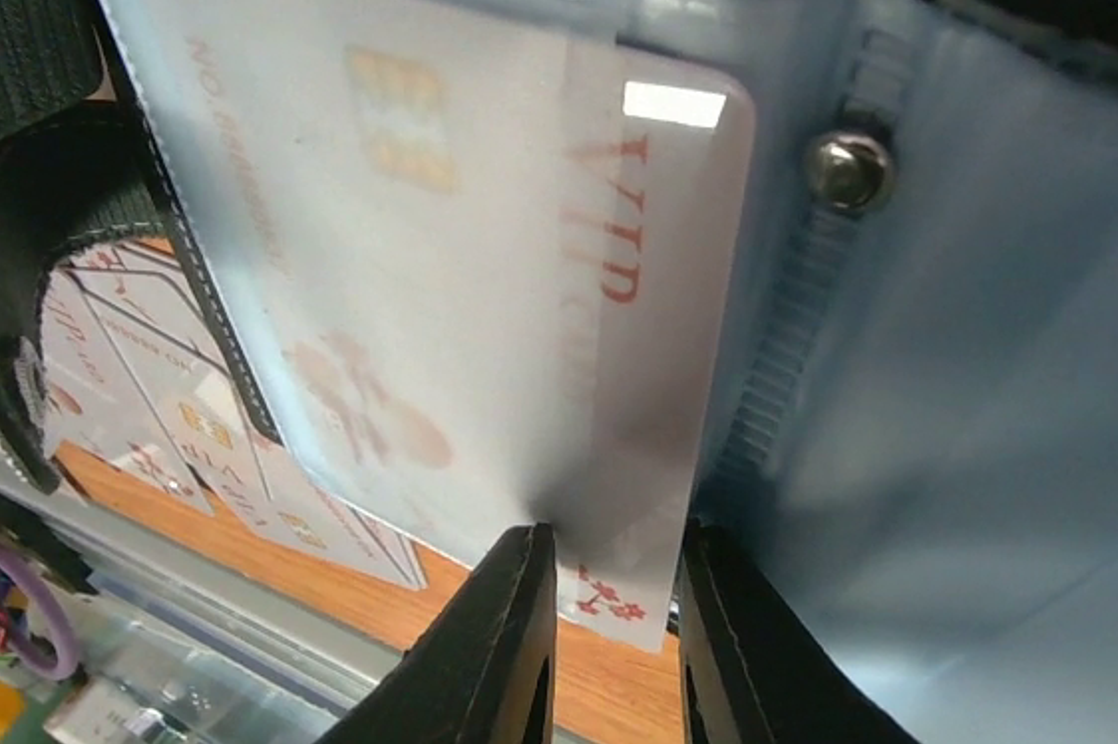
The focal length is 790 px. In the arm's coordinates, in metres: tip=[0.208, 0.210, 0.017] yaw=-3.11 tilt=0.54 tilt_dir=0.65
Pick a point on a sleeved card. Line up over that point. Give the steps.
Sleeved card: at (359, 195)
Spot straight below the gripper: (616, 566)
Error right in the picture ≈ -0.023 m
Error up in the picture ≈ 0.050 m
Picture right, in the arm's axes = (cos(yaw), sin(yaw)) = (cos(-3.11), sin(-3.11)) = (-1.000, -0.032)
Picture up, in the arm's axes = (-sin(yaw), cos(yaw)) = (0.032, -1.000)
Move = error right × picture right + error up × picture up = -0.023 × (-1.000, -0.032) + 0.050 × (0.032, -1.000) = (0.025, -0.049) m
Target = tip + move = (0.208, 0.210) + (0.025, -0.049) = (0.233, 0.161) m
Distance to move = √(0.025² + (-0.049)²) = 0.055 m
Lined up to begin with (within 0.02 m)? 0.055 ≥ 0.02, so no
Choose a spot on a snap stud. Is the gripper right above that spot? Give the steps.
Snap stud: at (850, 170)
Spot straight below the gripper: (616, 566)
Error right in the picture ≈ 0.015 m
Error up in the picture ≈ 0.060 m
Picture right, in the arm's axes = (cos(yaw), sin(yaw)) = (cos(-3.11), sin(-3.11)) = (-1.000, -0.032)
Picture up, in the arm's axes = (-sin(yaw), cos(yaw)) = (0.032, -1.000)
Move = error right × picture right + error up × picture up = 0.015 × (-1.000, -0.032) + 0.060 × (0.032, -1.000) = (-0.013, -0.060) m
Target = tip + move = (0.208, 0.210) + (-0.013, -0.060) = (0.195, 0.150) m
Distance to move = √((-0.013)² + (-0.060)²) = 0.061 m
Lined up (within 0.02 m)? 0.061 ≥ 0.02, so no
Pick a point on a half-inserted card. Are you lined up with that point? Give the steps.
Half-inserted card: at (667, 275)
Spot straight below the gripper: (616, 566)
Error right in the picture ≈ 0.005 m
Error up in the picture ≈ 0.051 m
Picture right, in the arm's axes = (cos(yaw), sin(yaw)) = (cos(-3.11), sin(-3.11)) = (-1.000, -0.032)
Picture up, in the arm's axes = (-sin(yaw), cos(yaw)) = (0.032, -1.000)
Move = error right × picture right + error up × picture up = 0.005 × (-1.000, -0.032) + 0.051 × (0.032, -1.000) = (-0.003, -0.051) m
Target = tip + move = (0.208, 0.210) + (-0.003, -0.051) = (0.205, 0.159) m
Distance to move = √((-0.003)² + (-0.051)²) = 0.051 m
Lined up (within 0.02 m)? 0.051 ≥ 0.02, so no
